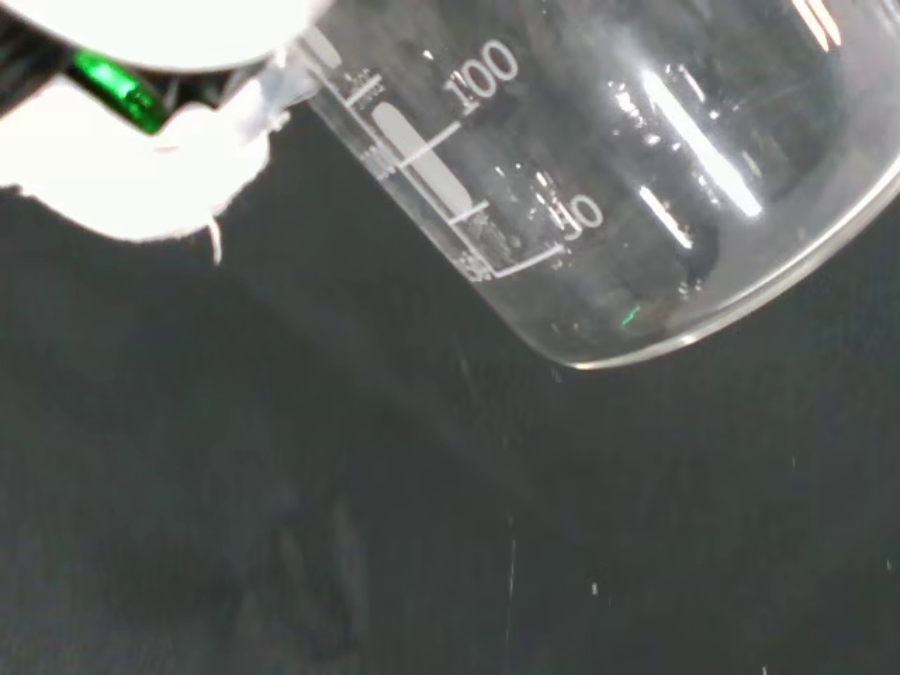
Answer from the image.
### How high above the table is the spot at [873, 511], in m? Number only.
0.000

